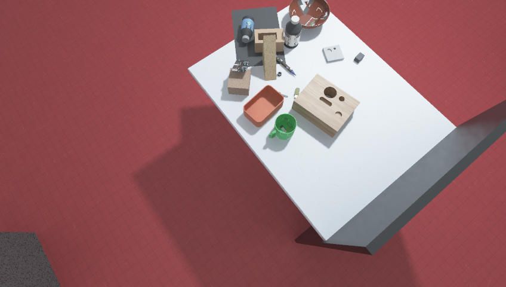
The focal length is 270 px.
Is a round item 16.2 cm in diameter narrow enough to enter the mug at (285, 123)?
No
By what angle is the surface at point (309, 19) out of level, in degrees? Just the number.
1
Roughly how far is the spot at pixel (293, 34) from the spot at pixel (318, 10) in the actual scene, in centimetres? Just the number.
22.3
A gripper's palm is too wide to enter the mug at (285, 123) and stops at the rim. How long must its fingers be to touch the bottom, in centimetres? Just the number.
6.1
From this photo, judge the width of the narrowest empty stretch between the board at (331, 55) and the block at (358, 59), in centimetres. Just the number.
4.1
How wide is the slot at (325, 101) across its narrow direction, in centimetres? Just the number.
1.8
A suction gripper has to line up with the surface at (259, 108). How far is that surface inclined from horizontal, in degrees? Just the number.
0
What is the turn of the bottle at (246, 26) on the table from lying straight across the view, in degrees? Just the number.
84
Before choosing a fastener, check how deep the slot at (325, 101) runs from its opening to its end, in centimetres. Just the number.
1.3
